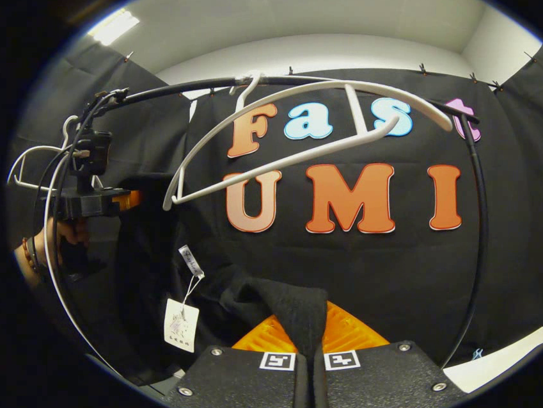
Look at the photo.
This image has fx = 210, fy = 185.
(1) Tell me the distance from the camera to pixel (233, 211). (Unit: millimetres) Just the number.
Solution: 1066
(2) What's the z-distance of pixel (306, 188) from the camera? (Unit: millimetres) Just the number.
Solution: 909
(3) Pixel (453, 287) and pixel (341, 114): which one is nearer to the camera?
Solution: pixel (453, 287)
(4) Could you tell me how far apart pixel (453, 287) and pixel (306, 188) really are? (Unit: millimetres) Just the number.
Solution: 884
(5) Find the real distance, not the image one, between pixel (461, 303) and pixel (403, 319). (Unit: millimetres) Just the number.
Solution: 315
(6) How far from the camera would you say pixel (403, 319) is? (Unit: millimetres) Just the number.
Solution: 628
